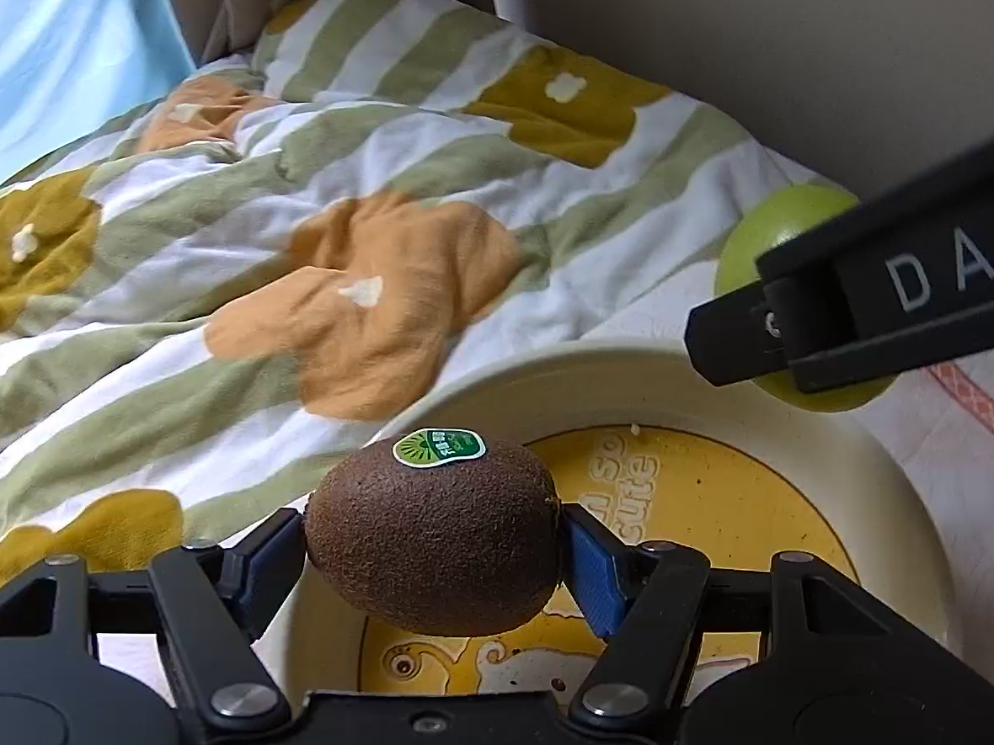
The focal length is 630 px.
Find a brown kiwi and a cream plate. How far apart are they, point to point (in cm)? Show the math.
Brown kiwi: at (436, 539), depth: about 12.1 cm
Cream plate: at (904, 484), depth: about 15.0 cm
Offset in the image plane: about 14.4 cm
Depth offset = 15.0 - 12.1 = 2.9 cm
Straight-line distance = sqrt(offset in the image plane^2 + depth offset^2) = sqrt(14.4^2 + 2.9^2) = 14.7 cm
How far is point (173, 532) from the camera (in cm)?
42.4
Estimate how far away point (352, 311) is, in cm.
52.8
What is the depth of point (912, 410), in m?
0.201
